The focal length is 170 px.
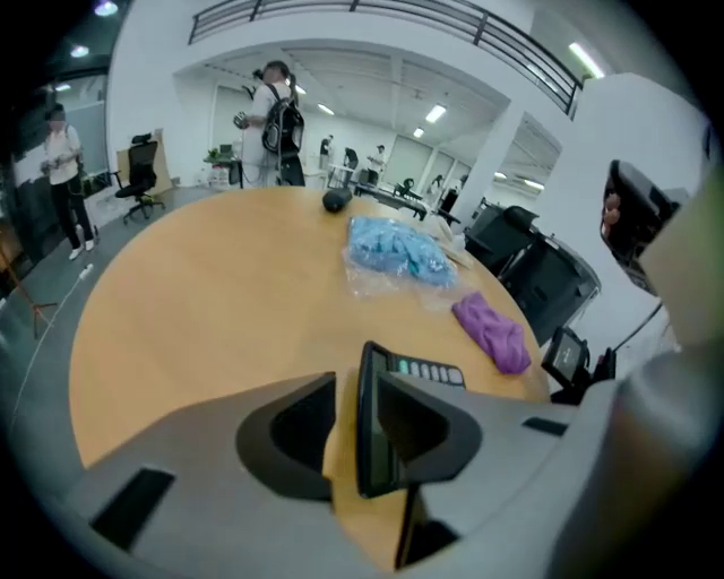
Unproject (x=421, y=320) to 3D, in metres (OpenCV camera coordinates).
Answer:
(0.094, 0.048, 0.249)

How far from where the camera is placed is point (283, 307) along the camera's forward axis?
0.201 meters

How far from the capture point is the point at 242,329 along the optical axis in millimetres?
164

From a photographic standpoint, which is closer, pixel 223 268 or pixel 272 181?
pixel 223 268

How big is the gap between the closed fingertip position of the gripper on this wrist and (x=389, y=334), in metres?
0.111

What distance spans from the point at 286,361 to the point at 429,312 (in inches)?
8.65

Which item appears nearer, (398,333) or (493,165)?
(398,333)

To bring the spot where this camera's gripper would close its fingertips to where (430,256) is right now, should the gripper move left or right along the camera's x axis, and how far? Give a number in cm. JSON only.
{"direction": "right", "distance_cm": 13.7}

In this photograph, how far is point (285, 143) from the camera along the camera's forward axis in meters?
0.995

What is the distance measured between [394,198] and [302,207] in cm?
196.4

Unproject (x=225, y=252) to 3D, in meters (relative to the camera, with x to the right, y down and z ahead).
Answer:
(-0.222, -0.061, 0.238)

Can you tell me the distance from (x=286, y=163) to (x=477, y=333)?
1.581 m

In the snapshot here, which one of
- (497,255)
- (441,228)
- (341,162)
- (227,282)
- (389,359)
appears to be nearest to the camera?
(389,359)

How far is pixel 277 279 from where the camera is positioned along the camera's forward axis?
0.755 ft

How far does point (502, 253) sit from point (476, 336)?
1265 mm

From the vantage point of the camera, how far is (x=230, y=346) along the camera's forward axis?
0.481 ft

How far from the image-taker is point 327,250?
31.5 centimetres

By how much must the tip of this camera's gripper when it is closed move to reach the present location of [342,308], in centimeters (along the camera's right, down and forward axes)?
(-3.1, -2.8, 11.7)

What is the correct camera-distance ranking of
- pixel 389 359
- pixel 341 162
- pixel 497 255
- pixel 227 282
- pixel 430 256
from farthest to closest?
pixel 341 162 → pixel 497 255 → pixel 430 256 → pixel 227 282 → pixel 389 359

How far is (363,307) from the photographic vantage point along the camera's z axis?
0.238m

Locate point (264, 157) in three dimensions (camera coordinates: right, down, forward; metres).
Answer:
(-0.707, -0.979, 0.984)

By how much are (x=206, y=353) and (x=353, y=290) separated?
201 millimetres

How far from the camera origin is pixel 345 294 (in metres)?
0.245

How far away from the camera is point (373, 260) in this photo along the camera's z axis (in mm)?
296

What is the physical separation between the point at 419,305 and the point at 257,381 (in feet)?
0.800

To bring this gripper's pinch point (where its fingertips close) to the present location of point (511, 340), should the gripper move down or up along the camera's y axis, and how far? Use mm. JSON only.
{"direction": "down", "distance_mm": 34}

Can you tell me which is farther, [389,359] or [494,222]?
[494,222]
